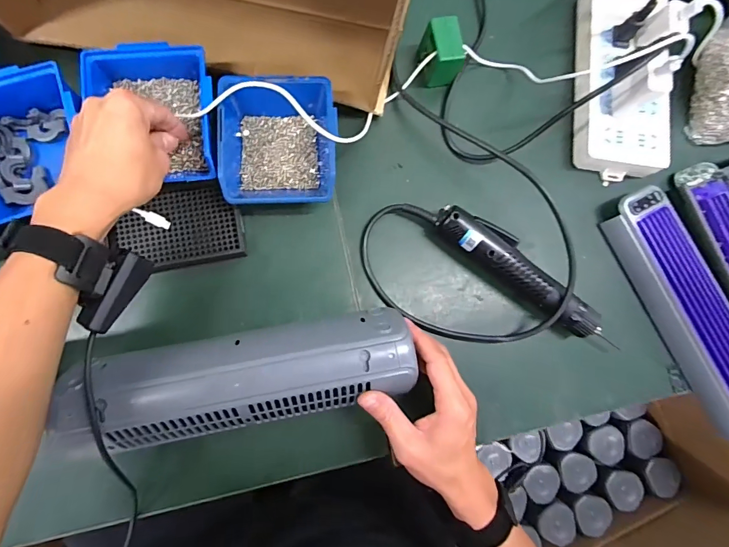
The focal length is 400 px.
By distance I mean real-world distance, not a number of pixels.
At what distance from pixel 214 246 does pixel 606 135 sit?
457mm

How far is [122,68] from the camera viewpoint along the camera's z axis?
38.2 centimetres

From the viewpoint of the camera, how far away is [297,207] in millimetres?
436

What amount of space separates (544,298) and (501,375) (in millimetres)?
98

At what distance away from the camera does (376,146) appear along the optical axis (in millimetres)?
461

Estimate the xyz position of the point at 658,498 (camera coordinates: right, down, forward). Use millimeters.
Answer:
(603, 462, 874)

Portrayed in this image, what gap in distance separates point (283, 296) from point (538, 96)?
400mm

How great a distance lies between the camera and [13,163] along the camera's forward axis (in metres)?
0.38

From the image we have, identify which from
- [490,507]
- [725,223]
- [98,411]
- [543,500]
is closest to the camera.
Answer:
[98,411]

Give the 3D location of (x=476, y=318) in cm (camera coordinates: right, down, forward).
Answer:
(12.2, 4.9, 45.1)

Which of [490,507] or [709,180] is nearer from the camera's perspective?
[490,507]

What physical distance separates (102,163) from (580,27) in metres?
0.56

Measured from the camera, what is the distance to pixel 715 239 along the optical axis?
1.570 feet

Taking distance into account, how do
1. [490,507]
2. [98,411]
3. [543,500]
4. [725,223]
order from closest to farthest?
[98,411] → [490,507] → [725,223] → [543,500]

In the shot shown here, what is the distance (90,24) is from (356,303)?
0.44m

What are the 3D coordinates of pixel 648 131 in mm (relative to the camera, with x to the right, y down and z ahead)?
(325, -163, 479)

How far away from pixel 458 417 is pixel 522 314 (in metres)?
0.17

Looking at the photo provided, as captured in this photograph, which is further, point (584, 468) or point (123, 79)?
point (584, 468)

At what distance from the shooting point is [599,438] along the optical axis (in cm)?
89.5

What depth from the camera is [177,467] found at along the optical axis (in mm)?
401

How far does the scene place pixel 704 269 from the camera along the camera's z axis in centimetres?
47.3

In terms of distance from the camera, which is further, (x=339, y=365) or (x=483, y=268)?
(x=483, y=268)

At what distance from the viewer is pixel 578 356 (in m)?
0.46
